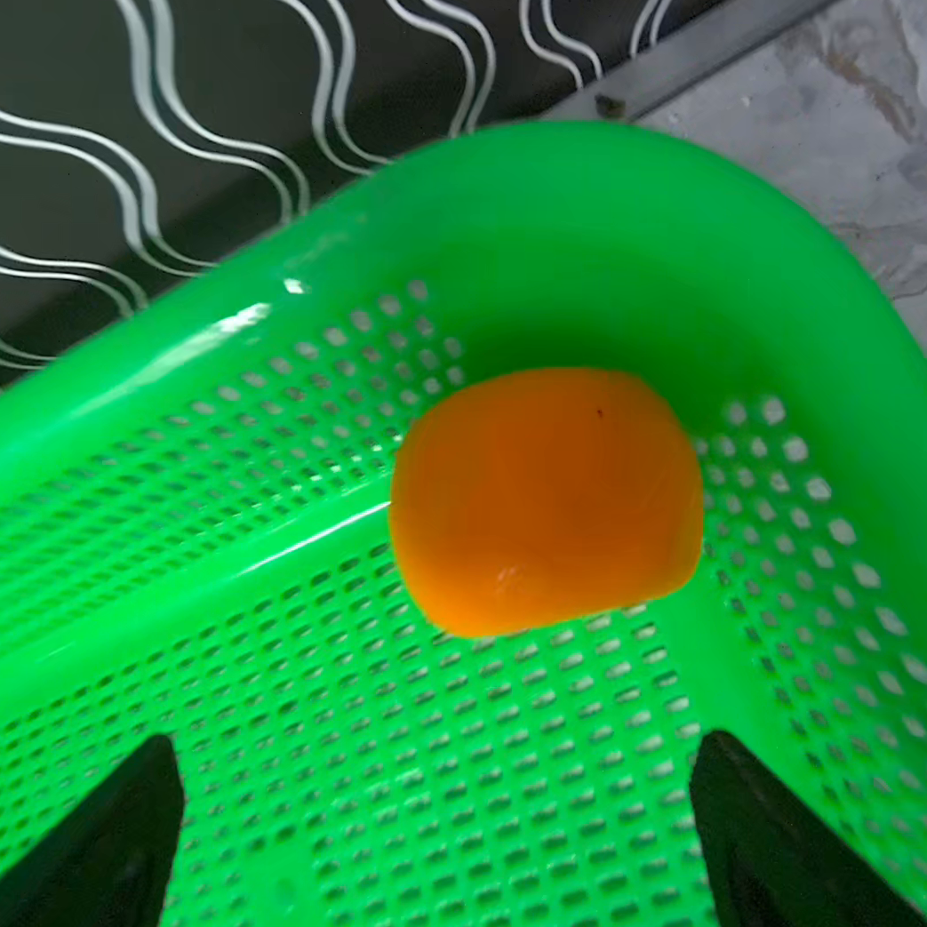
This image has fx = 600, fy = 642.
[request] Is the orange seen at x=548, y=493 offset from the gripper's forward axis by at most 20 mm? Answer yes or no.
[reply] No.
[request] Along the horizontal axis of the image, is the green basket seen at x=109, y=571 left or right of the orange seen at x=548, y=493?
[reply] Left.
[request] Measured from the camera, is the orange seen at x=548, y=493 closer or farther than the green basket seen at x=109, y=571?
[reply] Closer.
